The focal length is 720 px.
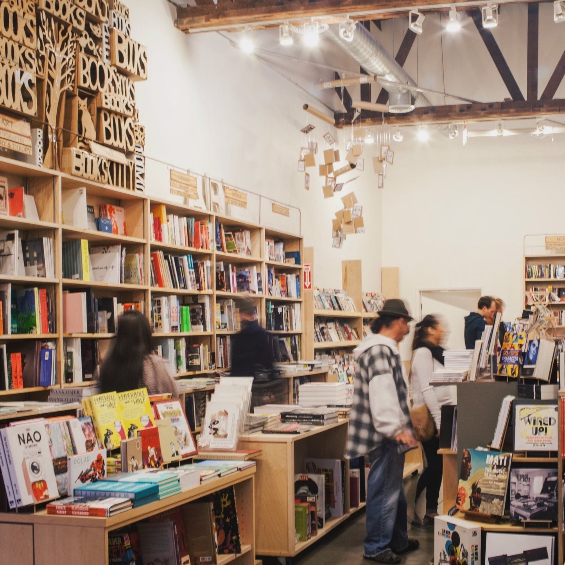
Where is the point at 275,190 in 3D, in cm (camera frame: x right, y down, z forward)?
(-8, -106, 824)

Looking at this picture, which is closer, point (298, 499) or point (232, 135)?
point (298, 499)

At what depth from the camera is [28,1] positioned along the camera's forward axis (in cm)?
430

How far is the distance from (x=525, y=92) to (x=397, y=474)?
8.39 metres

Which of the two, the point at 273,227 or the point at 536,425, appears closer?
the point at 536,425

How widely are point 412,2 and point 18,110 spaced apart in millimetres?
3394

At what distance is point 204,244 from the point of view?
5855 millimetres

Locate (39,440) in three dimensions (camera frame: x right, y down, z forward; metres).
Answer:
(-0.91, 0.59, 2.68)

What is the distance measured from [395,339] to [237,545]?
1.63 meters

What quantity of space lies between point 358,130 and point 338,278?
253 cm

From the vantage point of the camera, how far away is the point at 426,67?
37.4 feet

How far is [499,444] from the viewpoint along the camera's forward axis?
362 centimetres

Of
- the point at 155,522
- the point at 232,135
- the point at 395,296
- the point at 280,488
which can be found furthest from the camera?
the point at 395,296

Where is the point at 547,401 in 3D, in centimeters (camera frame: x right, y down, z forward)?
(129, 58, 350)

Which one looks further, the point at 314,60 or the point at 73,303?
the point at 314,60

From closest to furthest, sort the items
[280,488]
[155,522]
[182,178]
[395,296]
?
1. [155,522]
2. [280,488]
3. [182,178]
4. [395,296]

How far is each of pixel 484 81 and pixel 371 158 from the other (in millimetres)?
2103

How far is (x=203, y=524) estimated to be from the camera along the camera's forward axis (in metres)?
3.29

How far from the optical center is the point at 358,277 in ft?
31.2

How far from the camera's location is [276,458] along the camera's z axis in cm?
423

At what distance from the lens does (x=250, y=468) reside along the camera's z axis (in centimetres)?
362

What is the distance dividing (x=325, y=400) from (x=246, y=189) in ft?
9.31

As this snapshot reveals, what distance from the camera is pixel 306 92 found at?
934 cm
